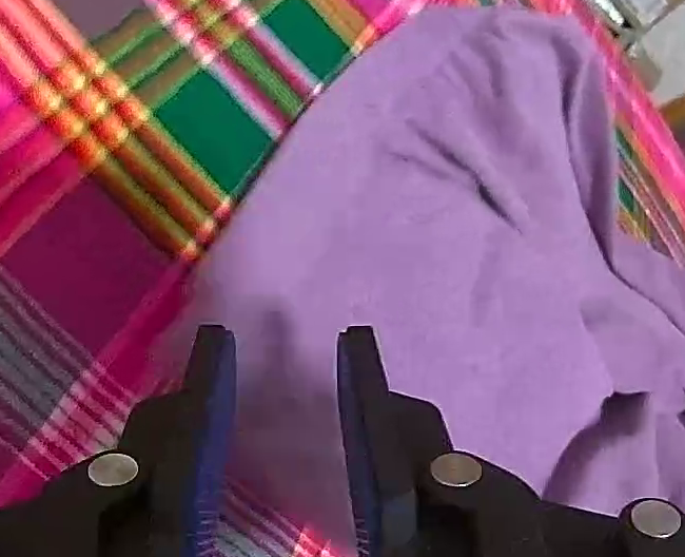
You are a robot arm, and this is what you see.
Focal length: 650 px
[request] If I'm looking through this camera, how far away is point 167,436?
[reply] about 8.7 cm
[request] Give me the depth of point 574,10.
[reply] about 57.4 cm
[request] Identify whichever of point 5,454 and point 633,491 lies farther from the camera.
[reply] point 633,491
[request] What's the range from the camera to point 24,87?
[reply] about 16.1 cm
[request] Can you tell me whether point 59,309 or point 632,481 is closer to the camera?
[reply] point 59,309
